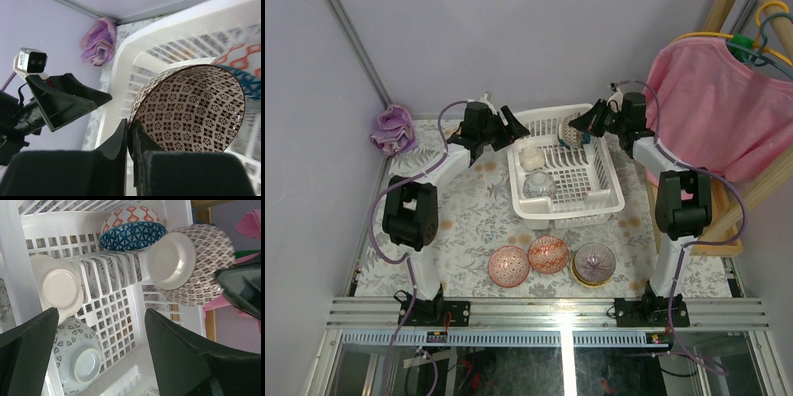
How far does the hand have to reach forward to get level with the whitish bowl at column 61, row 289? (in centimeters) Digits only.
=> 6.6
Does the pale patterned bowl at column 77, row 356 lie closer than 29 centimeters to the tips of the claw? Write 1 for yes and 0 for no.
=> 1
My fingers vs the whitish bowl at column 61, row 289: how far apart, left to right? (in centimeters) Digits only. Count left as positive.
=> +4.9
